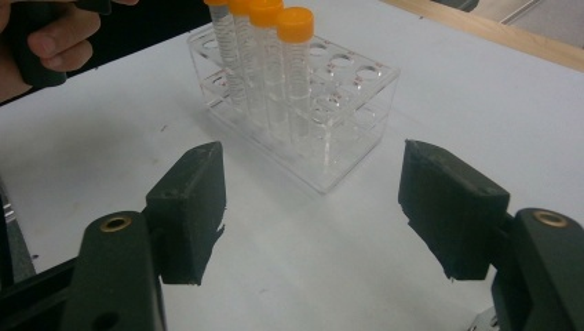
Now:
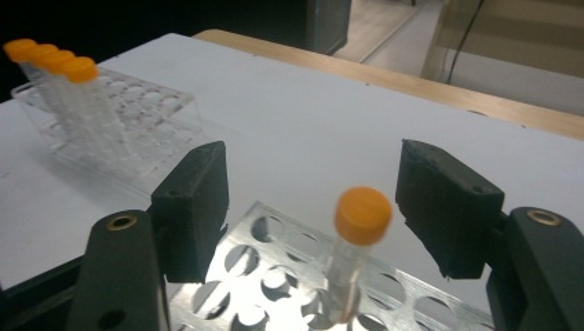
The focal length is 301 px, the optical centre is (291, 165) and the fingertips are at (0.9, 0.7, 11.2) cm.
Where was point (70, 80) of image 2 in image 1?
[278, 37]
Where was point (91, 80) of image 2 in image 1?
[305, 40]
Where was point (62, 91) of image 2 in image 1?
[251, 47]
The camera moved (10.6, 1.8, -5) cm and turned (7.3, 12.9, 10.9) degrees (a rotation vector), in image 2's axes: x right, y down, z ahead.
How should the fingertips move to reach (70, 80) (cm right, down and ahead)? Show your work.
In image 1: (278, 37)
Lens distortion: small
Without the rotation = (278, 37) rotated by (-7.3, -12.9, -10.9) degrees = (190, 87)
Parallax in x = 190 - 70 = 120 px
Pixels from centre = 190 - 291 = -101 px
Depth = (focal length × move right - pixels from centre × move ahead) / parallax = (301 × 10.6 - (-101) × (-5)) / 120 = (3190.6 - 505) / 120 = 2685.6 / 120 = 22.4 cm
Right of the camera ≈ -16.7 cm
Down from the camera ≈ -6.3 cm
From the fingertips = (right, down, depth) - fingertips = (-16.7, -6.3, 22.4) - (0.9, 0.7, 11.2) = (-17.6, -7.0, 11.2) cm
If I closed now, would that point be between the fingertips? no
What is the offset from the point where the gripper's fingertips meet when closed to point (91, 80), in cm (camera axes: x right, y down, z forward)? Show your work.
In image 1: (305, 40)
Lens distortion: small
Without the rotation = (305, 40) rotated by (-7.3, -12.9, -10.9) degrees = (218, 87)
Parallax in x = 218 - 91 = 127 px
Pixels from centre = 218 - 291 = -73 px
Depth = (focal length × move right - pixels from centre × move ahead) / parallax = (301 × 10.6 - (-73) × (-5)) / 127 = (3190.6 - 365) / 127 = 2825.6 / 127 = 22.2 cm
Right of the camera ≈ -15.0 cm
Down from the camera ≈ -6.3 cm
From the fingertips = (right, down, depth) - fingertips = (-15.0, -6.3, 22.2) - (0.9, 0.7, 11.2) = (-15.9, -7.0, 11.0) cm
If I closed now, would that point be between the fingertips? no
